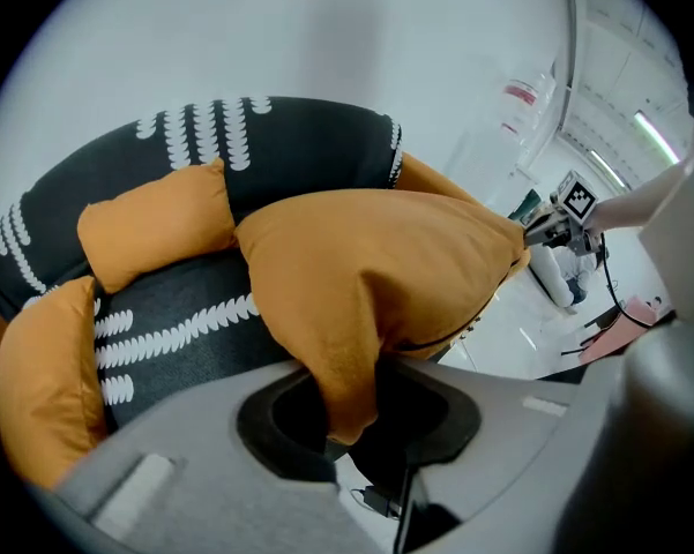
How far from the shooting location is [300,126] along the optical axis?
353 mm

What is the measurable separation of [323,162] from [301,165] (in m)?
0.068

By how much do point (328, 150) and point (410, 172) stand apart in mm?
316

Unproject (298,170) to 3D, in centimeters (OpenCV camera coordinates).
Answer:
(-13.3, -28.8, 41.8)

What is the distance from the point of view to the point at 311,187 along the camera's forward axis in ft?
1.542

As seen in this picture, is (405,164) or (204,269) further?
(405,164)

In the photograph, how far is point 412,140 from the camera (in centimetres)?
64.8

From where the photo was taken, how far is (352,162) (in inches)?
19.38

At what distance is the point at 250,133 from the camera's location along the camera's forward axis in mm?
299

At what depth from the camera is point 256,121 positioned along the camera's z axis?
0.291m

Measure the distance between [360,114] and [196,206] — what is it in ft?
1.695

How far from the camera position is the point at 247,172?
1.147 ft

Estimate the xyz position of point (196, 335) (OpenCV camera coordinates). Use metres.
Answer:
(-0.245, 0.097, 0.230)

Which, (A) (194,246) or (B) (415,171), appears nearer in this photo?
(A) (194,246)

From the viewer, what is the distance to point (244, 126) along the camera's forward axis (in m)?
0.282

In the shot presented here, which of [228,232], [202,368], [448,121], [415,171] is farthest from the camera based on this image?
[448,121]

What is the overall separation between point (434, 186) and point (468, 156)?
2.302 ft

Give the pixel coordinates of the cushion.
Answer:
(379, 267)
